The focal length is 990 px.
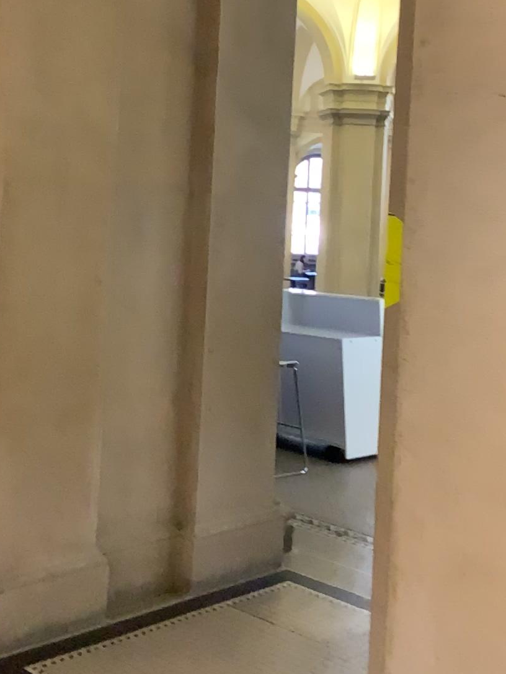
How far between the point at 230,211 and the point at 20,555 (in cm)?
173

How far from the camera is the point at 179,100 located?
14.3 ft

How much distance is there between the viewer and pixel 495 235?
2.03 metres

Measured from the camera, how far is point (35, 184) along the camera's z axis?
3.71 m

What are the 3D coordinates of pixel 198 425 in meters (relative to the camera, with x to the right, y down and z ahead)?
(-0.25, 0.40, 4.61)

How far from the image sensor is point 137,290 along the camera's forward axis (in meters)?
4.28

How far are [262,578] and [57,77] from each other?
2.48 meters

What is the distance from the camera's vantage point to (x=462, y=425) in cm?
211

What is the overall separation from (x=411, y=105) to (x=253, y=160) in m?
2.41

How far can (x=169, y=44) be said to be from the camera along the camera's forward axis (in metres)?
4.28

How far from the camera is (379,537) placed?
2329 millimetres

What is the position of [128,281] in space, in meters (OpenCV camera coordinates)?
(-0.53, -0.24, 4.22)

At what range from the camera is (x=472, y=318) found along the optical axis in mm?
2083

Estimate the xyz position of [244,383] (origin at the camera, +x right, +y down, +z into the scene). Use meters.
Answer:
(-0.04, 0.22, 4.69)

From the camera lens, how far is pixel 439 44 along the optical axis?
2.10 m
